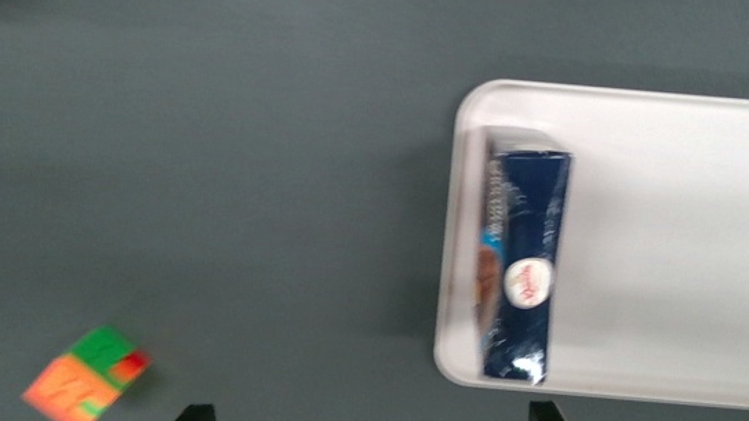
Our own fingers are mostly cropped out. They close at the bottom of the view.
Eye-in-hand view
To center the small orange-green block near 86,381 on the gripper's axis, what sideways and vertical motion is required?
0.244 m left, then 0.110 m down
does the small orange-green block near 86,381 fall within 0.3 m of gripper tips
no
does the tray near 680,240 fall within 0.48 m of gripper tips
yes
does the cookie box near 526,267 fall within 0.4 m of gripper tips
yes
